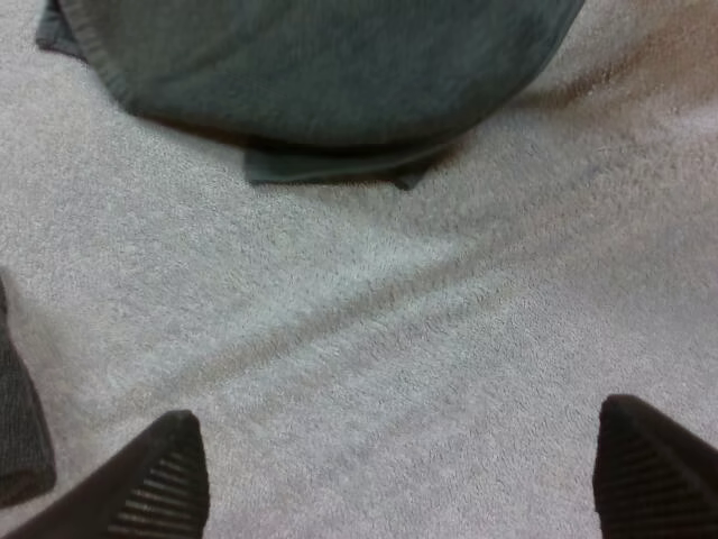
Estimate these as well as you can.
(1) How far back from the lens is point <505, 42> (cm)? Leave out the unit.
Solution: 34.8
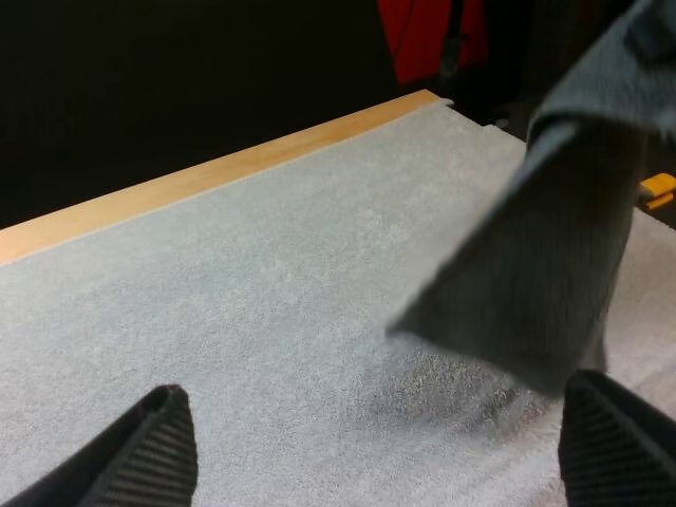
(2) How far back from the lens is point <269, 472> (cm)? Leave out the unit.
Solution: 47.5
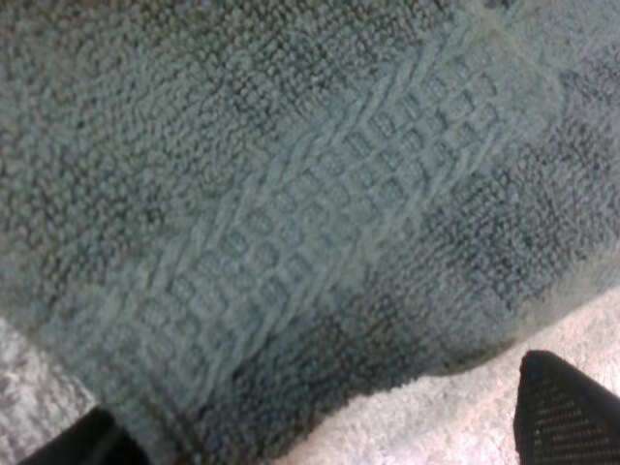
(3) How far back from the lens is point <2, 120> (cm)? Leave out the unit.
Solution: 8.8
